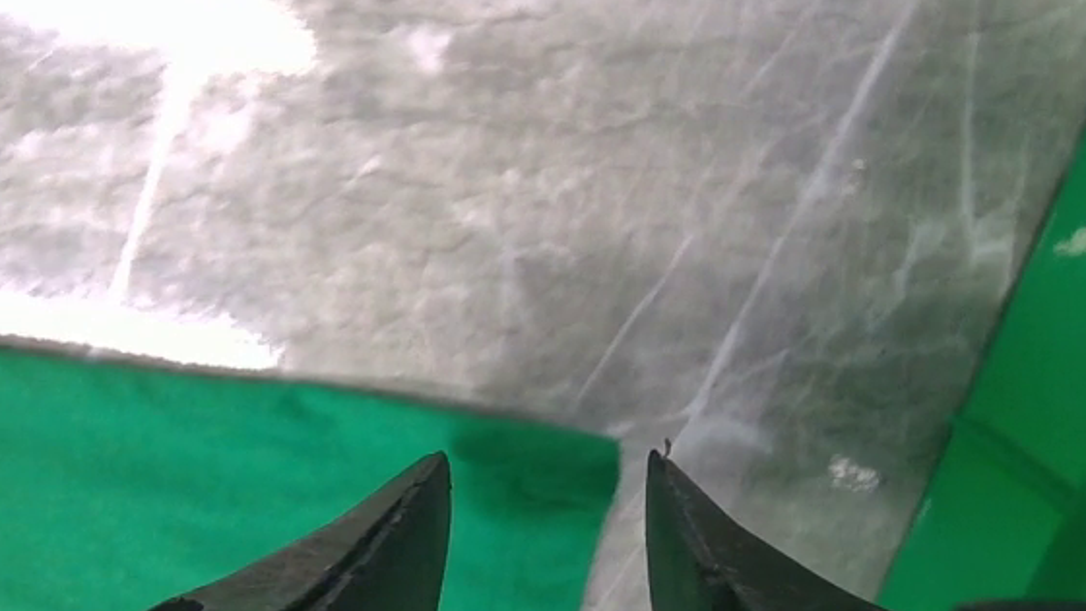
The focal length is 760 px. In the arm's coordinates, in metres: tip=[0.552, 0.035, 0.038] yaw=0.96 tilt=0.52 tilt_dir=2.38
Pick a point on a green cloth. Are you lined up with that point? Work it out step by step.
Green cloth: at (111, 489)
Spot straight below the gripper: (540, 434)
Error right in the picture ~ -0.093 m
Error up in the picture ~ -0.009 m
Picture right, in the arm's axes = (cos(yaw), sin(yaw)) = (cos(0.96), sin(0.96)) = (0.574, 0.819)
Picture up, in the arm's axes = (-sin(yaw), cos(yaw)) = (-0.819, 0.574)
Move = error right * picture right + error up * picture up = -0.093 * (0.574, 0.819) + (-0.009) * (-0.819, 0.574) = (-0.046, -0.081) m
New position = tip + move = (0.552, 0.035) + (-0.046, -0.081) = (0.506, -0.046) m
Length of the move = sqrt((-0.046)**2 + (-0.081)**2) = 0.093 m
Lined up (within 0.02 m)? 0.093 >= 0.02, so no
